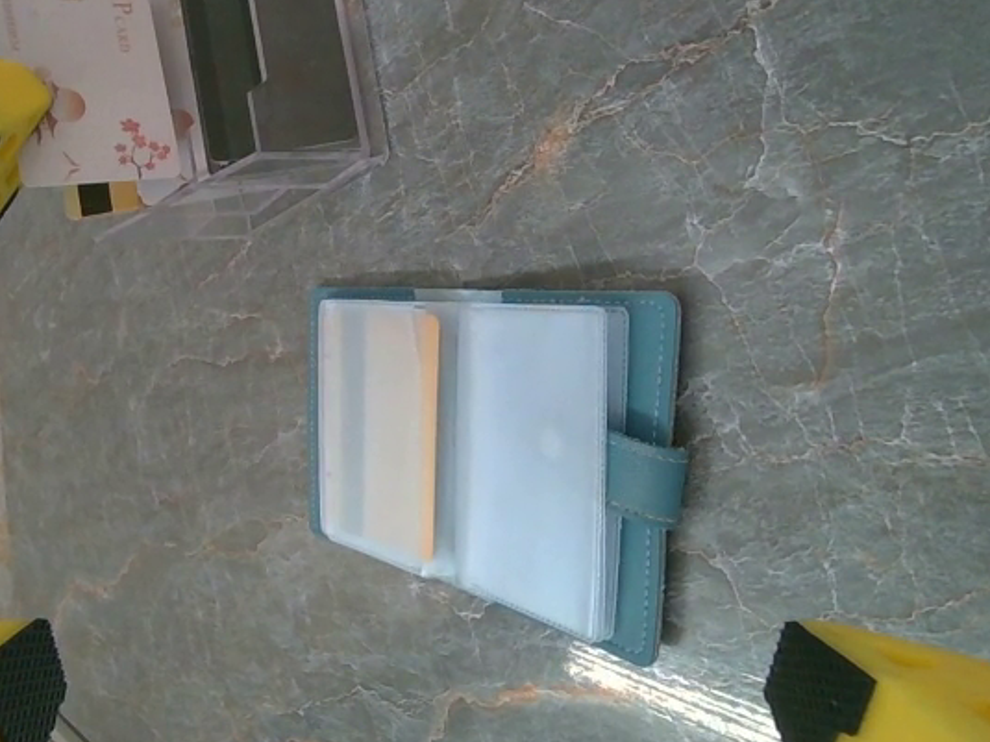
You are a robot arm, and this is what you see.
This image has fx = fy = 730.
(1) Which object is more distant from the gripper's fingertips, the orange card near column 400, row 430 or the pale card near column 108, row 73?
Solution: pale card
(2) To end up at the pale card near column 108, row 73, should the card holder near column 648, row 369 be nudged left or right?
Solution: left
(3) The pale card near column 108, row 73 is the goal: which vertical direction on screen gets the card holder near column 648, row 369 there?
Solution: up
